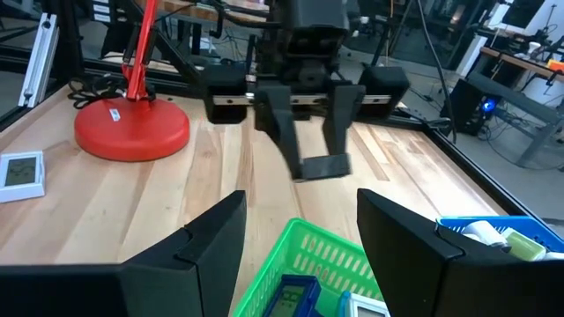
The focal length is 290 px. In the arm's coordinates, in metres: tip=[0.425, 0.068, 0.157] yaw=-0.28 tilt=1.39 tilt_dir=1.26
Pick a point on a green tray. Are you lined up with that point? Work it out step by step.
Green tray: at (312, 252)
Going straight down, the gripper lands: below the picture
Offset right in the picture ≈ 0.041 m
Offset up in the picture ≈ 0.096 m
Picture right, in the arm's axes = (cos(yaw), sin(yaw)) = (cos(-0.28), sin(-0.28)) = (0.961, -0.276)
Picture up, in the arm's axes = (-sin(yaw), cos(yaw)) = (0.276, 0.961)
Move = offset right × picture right + offset up × picture up = 0.041 × (0.961, -0.276) + 0.096 × (0.276, 0.961) = (0.066, 0.081) m
Goal = tip + move = (0.425, 0.068) + (0.066, 0.081) = (0.491, 0.149) m
Length of the move = √(0.066² + 0.081²) = 0.104 m
Lined up (within 0.02 m)? 0.104 ≥ 0.02, so no
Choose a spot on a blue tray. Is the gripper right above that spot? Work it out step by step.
Blue tray: at (523, 224)
Going straight down, the gripper lands: below the picture
Offset right in the picture ≈ 0.308 m
Offset up in the picture ≈ 0.168 m
Picture right, in the arm's axes = (cos(yaw), sin(yaw)) = (cos(-0.28), sin(-0.28)) = (0.961, -0.276)
Picture up, in the arm's axes = (-sin(yaw), cos(yaw)) = (0.276, 0.961)
Move = offset right × picture right + offset up × picture up = 0.308 × (0.961, -0.276) + 0.168 × (0.276, 0.961) = (0.342, 0.076) m
Goal = tip + move = (0.425, 0.068) + (0.342, 0.076) = (0.767, 0.144) m
Length of the move = √(0.342² + 0.076²) = 0.350 m
Lined up (within 0.02 m)? 0.350 ≥ 0.02, so no
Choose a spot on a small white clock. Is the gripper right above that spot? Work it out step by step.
Small white clock: at (22, 167)
Going straight down, the gripper lands: below the picture
Offset right in the picture ≈ -0.262 m
Offset up in the picture ≈ 0.163 m
Picture right, in the arm's axes = (cos(yaw), sin(yaw)) = (cos(-0.28), sin(-0.28)) = (0.961, -0.276)
Picture up, in the arm's axes = (-sin(yaw), cos(yaw)) = (0.276, 0.961)
Move = offset right × picture right + offset up × picture up = -0.262 × (0.961, -0.276) + 0.163 × (0.276, 0.961) = (-0.207, 0.229) m
Goal = tip + move = (0.425, 0.068) + (-0.207, 0.229) = (0.218, 0.297) m
Length of the move = √((-0.207)² + 0.229²) = 0.309 m
Lined up (within 0.02 m)? 0.309 ≥ 0.02, so no
